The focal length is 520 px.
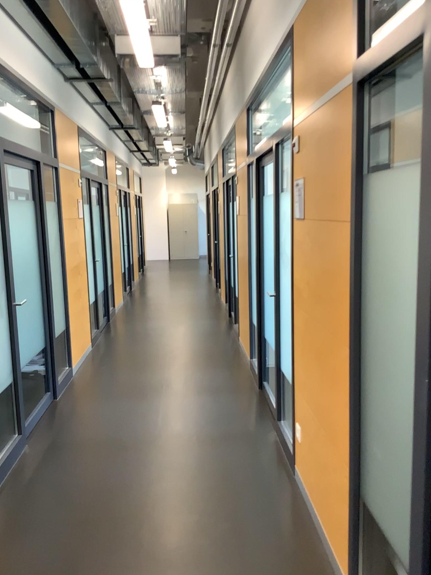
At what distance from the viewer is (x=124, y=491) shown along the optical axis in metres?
3.07

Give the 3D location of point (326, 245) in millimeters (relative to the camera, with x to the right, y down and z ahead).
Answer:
(497, -188, 2325)

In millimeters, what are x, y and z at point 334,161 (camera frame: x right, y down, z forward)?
(489, -519, 2141)

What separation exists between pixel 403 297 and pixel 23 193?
3.20 meters

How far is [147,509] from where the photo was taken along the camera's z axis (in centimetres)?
289

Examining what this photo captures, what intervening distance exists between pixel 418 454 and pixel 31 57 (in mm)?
4073

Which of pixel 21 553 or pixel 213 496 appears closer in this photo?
pixel 21 553

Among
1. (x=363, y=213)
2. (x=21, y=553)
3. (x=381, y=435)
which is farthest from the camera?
(x=21, y=553)

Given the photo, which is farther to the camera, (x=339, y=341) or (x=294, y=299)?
(x=294, y=299)

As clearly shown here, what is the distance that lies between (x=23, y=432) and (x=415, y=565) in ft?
9.72

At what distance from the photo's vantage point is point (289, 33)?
10.2 feet

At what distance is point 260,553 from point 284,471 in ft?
2.60

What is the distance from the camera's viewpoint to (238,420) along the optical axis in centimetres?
410

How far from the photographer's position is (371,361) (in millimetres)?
1871

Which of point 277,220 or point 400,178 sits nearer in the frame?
point 400,178

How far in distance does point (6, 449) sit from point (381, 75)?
290 cm

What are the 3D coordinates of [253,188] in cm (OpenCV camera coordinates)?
(33, -88, 461)

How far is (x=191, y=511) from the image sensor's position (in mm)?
2858

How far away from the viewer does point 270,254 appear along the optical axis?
4.37 m

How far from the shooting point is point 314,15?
235 cm

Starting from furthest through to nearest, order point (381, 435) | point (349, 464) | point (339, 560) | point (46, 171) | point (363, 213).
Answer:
point (46, 171) > point (339, 560) > point (349, 464) > point (363, 213) > point (381, 435)

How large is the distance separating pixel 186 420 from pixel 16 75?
2.85 metres

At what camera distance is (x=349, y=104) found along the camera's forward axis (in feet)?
6.24
